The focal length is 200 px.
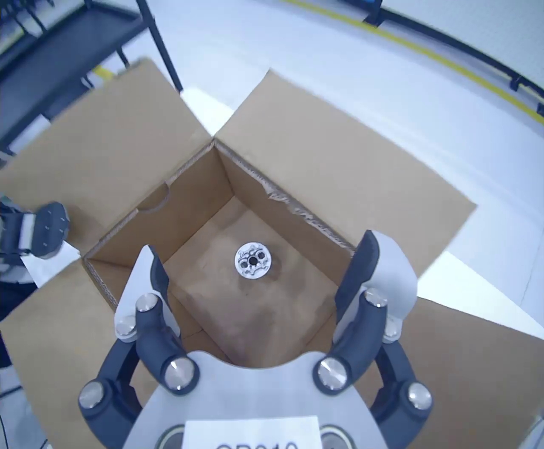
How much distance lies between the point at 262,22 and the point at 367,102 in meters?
1.244

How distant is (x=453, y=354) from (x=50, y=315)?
1.267 feet

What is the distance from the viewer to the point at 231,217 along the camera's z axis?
41.2 centimetres

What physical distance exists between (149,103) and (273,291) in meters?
0.326

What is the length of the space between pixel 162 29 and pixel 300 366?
8.768 ft

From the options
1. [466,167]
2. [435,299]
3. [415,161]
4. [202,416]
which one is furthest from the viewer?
[466,167]

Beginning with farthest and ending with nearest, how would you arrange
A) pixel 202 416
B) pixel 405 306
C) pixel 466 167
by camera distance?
pixel 466 167, pixel 405 306, pixel 202 416

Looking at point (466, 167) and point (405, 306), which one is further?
point (466, 167)

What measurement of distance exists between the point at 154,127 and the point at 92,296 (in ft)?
0.671

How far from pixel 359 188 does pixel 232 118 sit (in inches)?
7.68

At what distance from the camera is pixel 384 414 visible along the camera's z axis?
0.204 ft

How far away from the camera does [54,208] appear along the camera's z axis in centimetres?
20.6

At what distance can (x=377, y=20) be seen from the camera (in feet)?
5.073

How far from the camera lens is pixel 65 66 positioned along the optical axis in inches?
18.15

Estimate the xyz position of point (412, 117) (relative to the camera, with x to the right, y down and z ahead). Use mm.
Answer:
(963, -710, 1262)

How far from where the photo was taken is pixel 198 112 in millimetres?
523

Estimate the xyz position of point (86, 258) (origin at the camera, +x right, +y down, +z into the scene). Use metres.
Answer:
(-0.221, 0.040, 0.247)

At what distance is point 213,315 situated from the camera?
356mm

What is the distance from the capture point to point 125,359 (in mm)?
75

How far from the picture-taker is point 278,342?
33.9 cm

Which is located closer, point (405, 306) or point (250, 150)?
point (405, 306)

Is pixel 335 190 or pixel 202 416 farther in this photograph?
pixel 335 190

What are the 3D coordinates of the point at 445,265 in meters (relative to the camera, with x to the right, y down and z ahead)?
(0.330, 0.073, 0.360)
